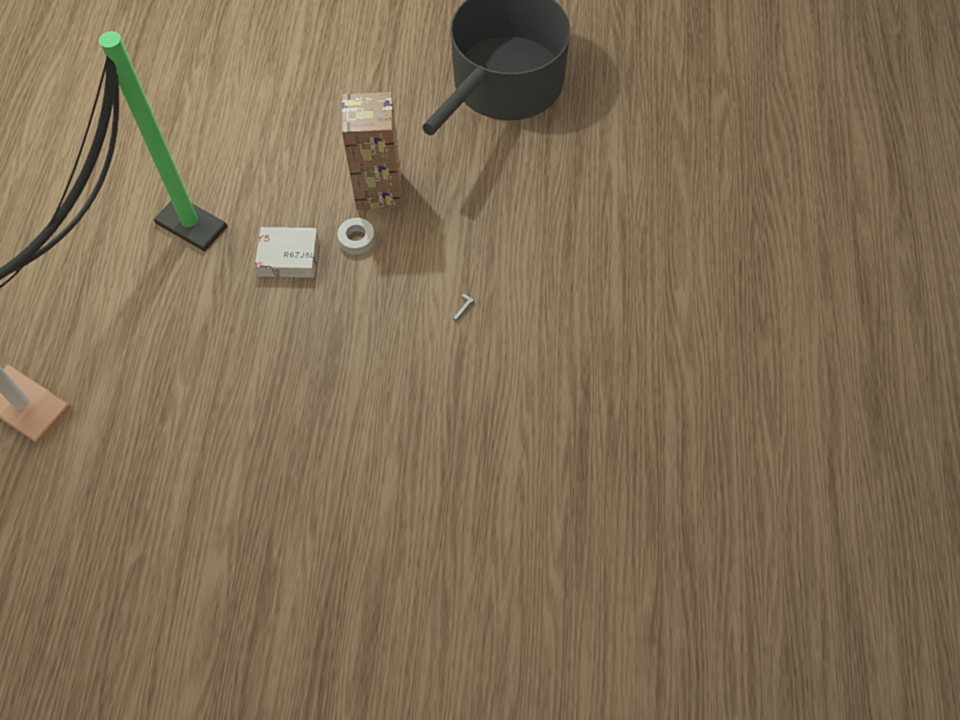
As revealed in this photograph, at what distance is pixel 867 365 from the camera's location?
1.528 metres

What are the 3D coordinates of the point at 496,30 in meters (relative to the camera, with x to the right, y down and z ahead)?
(0.029, -0.588, 1.819)

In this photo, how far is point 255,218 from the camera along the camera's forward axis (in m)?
1.658

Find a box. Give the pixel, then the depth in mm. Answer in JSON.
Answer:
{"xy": [372, 149], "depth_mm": 1533}

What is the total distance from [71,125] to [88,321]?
400 millimetres

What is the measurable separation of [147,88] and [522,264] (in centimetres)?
74.7

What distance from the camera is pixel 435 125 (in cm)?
156.5

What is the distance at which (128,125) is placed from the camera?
1.749m

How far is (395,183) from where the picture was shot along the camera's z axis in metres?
1.609

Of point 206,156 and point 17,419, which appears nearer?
point 17,419

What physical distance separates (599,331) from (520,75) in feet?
1.455

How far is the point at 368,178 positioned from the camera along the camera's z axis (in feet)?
5.230

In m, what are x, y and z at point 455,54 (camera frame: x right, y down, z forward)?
(-0.041, -0.507, 1.691)

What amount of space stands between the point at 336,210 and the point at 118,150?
0.397 meters

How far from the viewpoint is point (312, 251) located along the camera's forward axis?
62.71 inches

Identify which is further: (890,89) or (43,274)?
(890,89)

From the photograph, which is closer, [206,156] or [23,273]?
[23,273]

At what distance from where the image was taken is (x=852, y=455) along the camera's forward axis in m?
1.461
